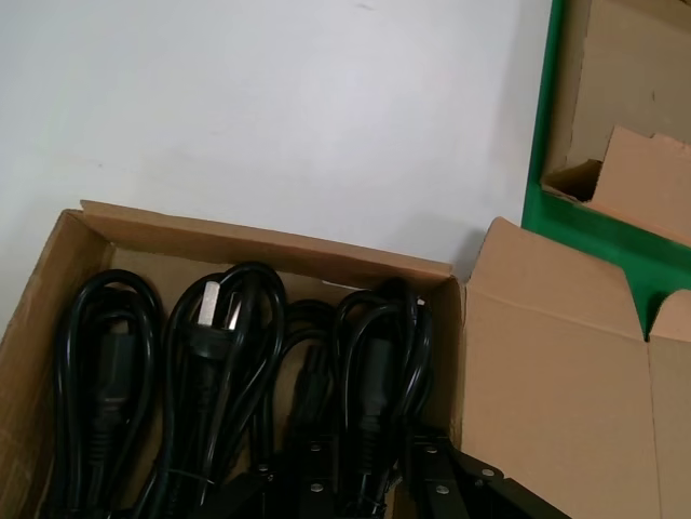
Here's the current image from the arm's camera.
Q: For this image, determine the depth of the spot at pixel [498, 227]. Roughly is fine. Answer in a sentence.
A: The camera sees the spot at pixel [498, 227] at a depth of 23 cm.
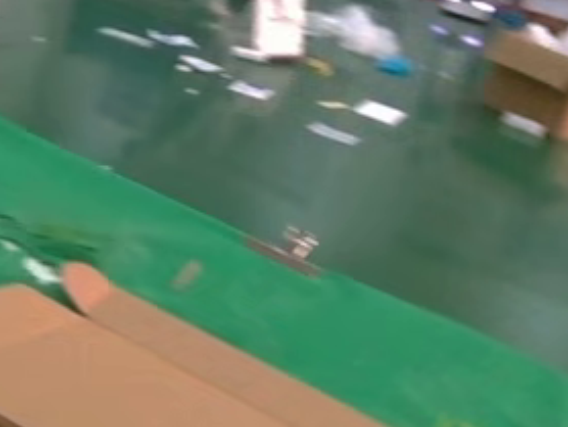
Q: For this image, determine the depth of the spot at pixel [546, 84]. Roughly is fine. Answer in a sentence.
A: The camera sees the spot at pixel [546, 84] at a depth of 383 cm.
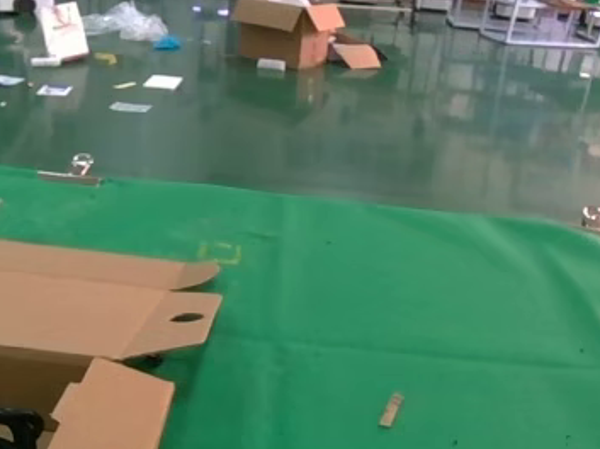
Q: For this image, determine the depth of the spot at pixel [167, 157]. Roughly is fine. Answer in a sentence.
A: The camera sees the spot at pixel [167, 157] at a depth of 275 cm.
